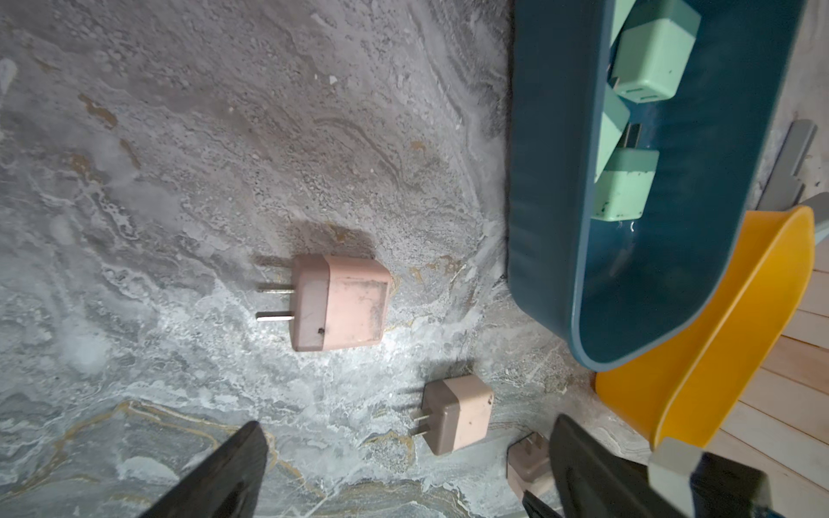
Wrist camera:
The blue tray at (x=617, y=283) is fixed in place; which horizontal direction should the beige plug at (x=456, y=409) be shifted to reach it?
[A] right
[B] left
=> A
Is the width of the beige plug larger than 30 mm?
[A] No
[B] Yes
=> B
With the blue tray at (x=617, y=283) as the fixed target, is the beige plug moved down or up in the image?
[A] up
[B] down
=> A
